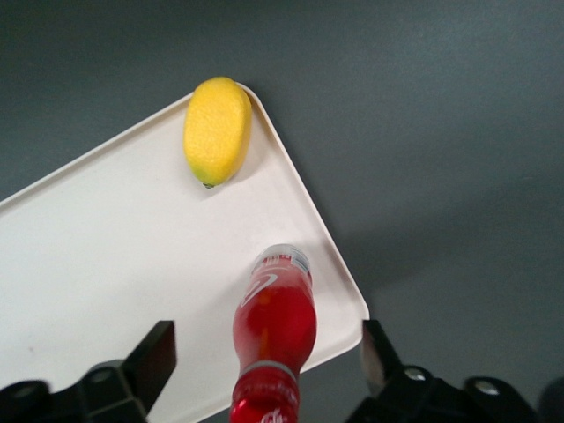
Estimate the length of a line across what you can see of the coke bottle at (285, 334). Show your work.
True size ≈ 4.3 cm
Edge pixels: (232, 333), (315, 336)
Size in pixels = √((315 − 232)² + (336 − 333)²) = 83 px
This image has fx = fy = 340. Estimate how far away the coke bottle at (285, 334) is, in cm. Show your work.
Depth = focal length × true size ÷ size in pixels = 340 × 4.3 ÷ 83 = 17.6 cm
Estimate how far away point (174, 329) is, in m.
0.147
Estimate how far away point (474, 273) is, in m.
0.308
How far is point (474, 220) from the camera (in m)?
0.302
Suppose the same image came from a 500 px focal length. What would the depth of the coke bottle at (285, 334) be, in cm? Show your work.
Depth = focal length × true size ÷ size in pixels = 500 × 4.3 ÷ 83 = 25.9 cm
